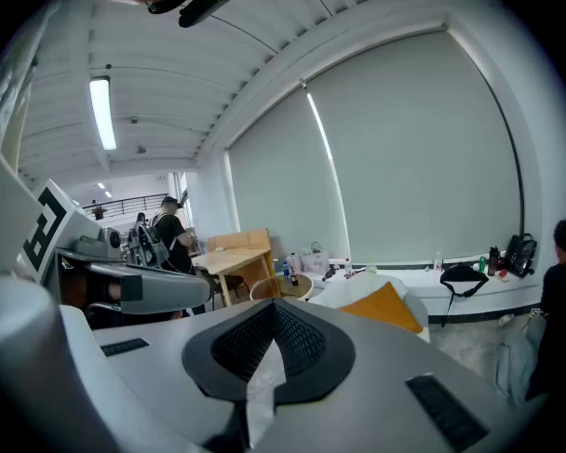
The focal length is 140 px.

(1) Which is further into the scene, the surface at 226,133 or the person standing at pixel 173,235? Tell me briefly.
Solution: Looks like the surface at 226,133.
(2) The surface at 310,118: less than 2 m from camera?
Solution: Yes.
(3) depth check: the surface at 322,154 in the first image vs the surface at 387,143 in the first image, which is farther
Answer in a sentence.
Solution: That would be the surface at 322,154 in the first image.
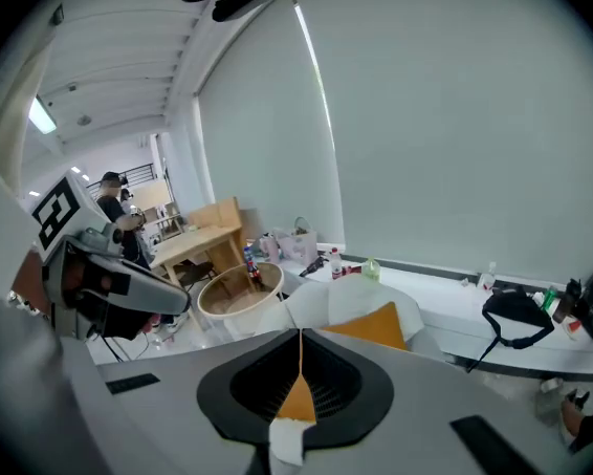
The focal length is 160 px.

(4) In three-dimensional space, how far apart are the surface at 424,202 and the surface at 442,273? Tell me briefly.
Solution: ~0.43 m
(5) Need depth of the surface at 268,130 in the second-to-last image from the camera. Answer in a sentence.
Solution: The depth is 1.60 m.
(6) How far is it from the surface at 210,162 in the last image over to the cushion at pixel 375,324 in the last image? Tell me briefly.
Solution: Somewhere around 2.19 m.
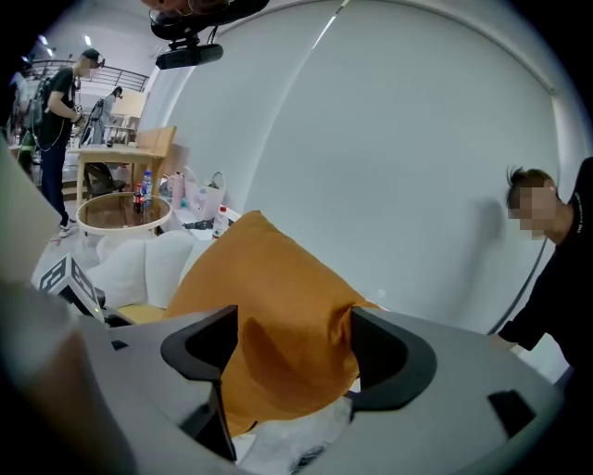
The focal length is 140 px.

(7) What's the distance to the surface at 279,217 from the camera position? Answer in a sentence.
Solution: Its depth is about 0.67 m.
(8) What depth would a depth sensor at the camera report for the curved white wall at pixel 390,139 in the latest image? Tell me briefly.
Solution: Around 0.43 m.
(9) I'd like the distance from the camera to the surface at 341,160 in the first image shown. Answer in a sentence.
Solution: The camera is 1.19 m from the surface at 341,160 in the first image shown.
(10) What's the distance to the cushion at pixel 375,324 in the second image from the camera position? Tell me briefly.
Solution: Around 0.47 m.
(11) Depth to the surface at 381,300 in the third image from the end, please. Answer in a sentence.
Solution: It's roughly 0.73 m from the lens.
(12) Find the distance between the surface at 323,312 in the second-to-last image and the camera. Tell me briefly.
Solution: Looks like 0.73 m.
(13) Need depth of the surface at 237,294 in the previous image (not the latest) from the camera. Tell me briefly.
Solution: About 1.20 m from the camera.
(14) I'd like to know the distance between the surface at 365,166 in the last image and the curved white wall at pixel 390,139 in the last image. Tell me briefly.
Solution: About 0.16 m apart.
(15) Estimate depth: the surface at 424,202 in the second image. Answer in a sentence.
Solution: That's 0.59 m.
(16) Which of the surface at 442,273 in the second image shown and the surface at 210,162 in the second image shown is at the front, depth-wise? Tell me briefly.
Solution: The surface at 442,273 in the second image shown.
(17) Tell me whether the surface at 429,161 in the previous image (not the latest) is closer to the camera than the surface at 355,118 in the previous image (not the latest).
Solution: Yes.
